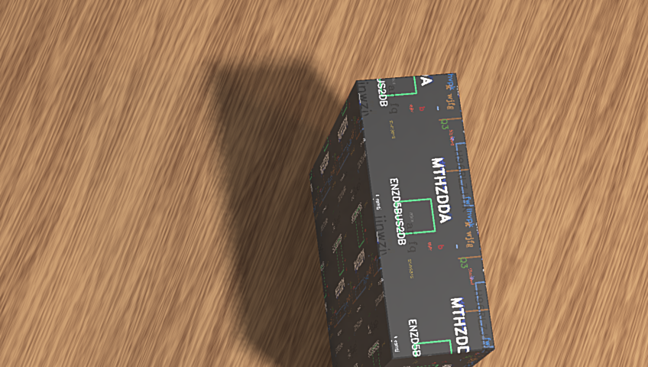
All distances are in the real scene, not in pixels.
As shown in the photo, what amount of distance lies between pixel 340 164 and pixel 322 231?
101 mm

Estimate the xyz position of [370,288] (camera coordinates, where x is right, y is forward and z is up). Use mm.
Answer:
(27, 1157, -61)

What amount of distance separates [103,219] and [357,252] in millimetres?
217

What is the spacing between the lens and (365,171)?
3.749 feet

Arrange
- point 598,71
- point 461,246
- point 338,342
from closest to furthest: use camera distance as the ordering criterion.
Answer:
1. point 461,246
2. point 338,342
3. point 598,71

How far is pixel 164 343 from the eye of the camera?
1.31m

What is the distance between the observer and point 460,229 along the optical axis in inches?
44.65

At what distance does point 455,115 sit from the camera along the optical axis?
1151 millimetres

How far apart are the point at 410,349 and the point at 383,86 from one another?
0.508 ft

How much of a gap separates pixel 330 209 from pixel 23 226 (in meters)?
0.21

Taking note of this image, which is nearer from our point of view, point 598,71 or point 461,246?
point 461,246

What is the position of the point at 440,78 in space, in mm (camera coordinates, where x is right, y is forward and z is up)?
(68, 1156, 61)

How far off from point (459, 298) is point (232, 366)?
0.24m

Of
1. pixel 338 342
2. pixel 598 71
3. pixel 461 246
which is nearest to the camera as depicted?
pixel 461 246

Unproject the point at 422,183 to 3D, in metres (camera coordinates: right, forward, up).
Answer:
(0.057, 1.138, 0.000)

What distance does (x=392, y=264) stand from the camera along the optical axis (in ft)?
3.69

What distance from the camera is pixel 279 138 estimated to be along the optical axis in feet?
4.46

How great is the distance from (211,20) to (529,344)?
0.31 m

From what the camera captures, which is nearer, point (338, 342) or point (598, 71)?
point (338, 342)

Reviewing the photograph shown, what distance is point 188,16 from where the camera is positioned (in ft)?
4.50

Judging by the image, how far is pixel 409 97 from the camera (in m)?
1.15

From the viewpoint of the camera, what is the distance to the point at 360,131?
1.15 meters
